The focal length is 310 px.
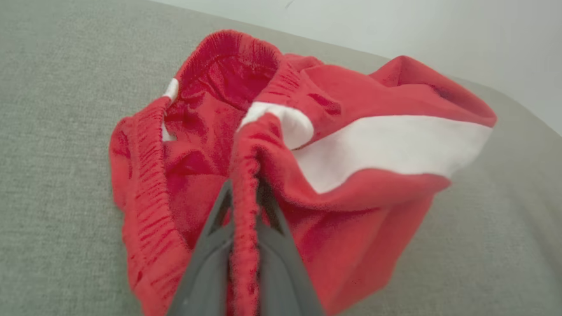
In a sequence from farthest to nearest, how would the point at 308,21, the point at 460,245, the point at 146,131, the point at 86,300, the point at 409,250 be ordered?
1. the point at 308,21
2. the point at 460,245
3. the point at 409,250
4. the point at 146,131
5. the point at 86,300

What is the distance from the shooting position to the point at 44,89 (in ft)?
0.575

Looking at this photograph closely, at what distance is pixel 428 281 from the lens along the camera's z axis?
19.2cm

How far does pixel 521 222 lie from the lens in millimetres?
274

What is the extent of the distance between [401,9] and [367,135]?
1.990 feet

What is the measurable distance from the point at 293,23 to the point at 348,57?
0.729ft

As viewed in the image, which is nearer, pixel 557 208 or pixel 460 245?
pixel 460 245

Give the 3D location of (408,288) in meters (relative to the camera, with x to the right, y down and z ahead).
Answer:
(0.074, 0.077, 0.183)

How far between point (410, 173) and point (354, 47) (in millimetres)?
597

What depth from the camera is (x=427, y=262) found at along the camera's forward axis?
201 mm

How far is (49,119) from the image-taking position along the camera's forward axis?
16.2 cm

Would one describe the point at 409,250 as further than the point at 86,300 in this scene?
Yes

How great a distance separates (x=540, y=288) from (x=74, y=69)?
365 mm

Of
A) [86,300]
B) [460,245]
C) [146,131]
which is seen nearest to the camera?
[86,300]

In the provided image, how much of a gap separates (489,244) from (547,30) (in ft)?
2.573

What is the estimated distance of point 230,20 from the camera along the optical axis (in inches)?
15.59

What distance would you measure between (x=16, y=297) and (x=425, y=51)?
0.805 meters

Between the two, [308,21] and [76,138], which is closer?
[76,138]

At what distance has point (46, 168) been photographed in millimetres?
142

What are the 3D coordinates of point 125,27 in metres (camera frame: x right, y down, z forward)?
(-0.141, -0.119, 0.268)

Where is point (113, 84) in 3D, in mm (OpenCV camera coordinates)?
(-115, -51, 201)

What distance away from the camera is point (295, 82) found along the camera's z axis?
0.154 meters

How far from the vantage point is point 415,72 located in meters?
0.237
